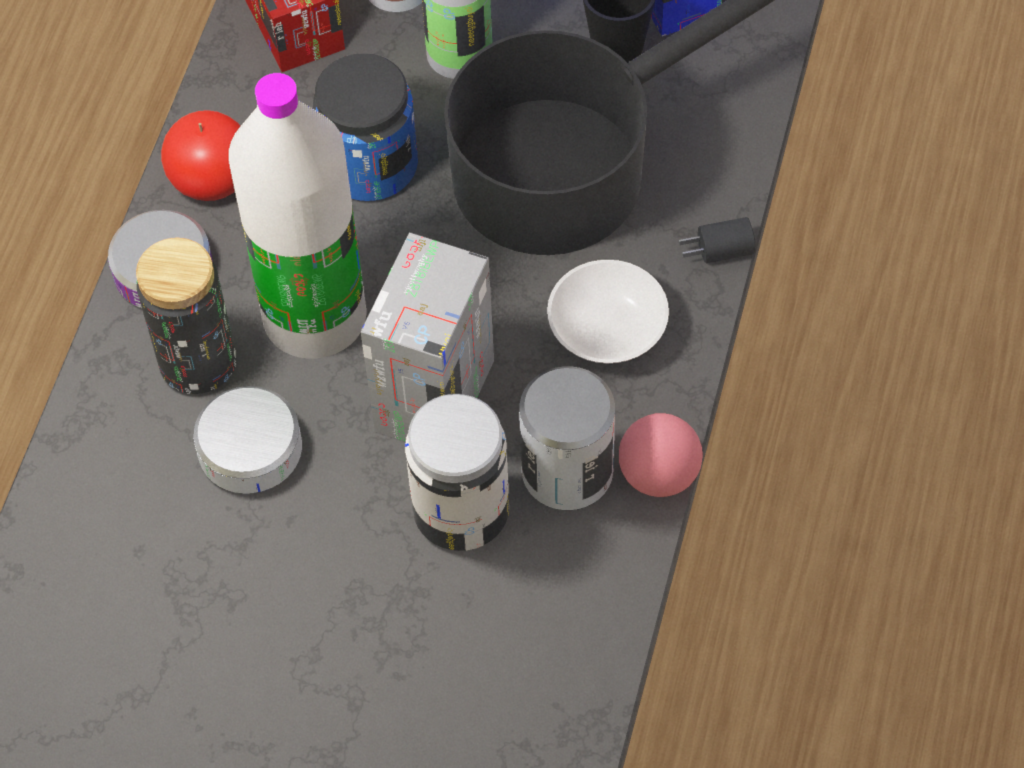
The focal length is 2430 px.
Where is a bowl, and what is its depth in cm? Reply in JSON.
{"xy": [608, 311], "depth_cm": 204.0}
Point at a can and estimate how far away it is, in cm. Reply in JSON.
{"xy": [248, 439], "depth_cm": 195.0}
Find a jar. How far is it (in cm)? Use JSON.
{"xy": [186, 315], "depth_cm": 190.3}
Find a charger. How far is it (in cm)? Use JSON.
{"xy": [723, 240], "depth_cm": 204.6}
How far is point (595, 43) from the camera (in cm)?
206.9
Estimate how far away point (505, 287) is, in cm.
205.9
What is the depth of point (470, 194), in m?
2.05
